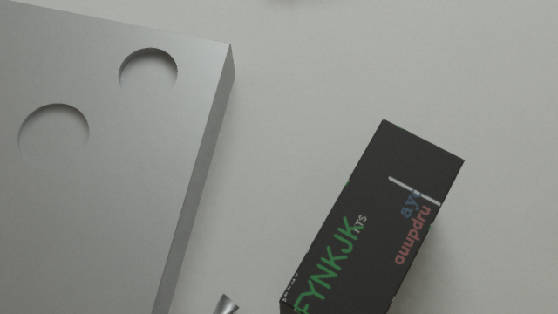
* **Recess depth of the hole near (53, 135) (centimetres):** 0.4 centimeters
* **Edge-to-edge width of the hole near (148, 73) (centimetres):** 3.3 centimeters
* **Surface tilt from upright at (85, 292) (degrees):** 90°
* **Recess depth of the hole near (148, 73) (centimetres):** 0.6 centimeters
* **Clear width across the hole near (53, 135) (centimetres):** 3.9 centimeters
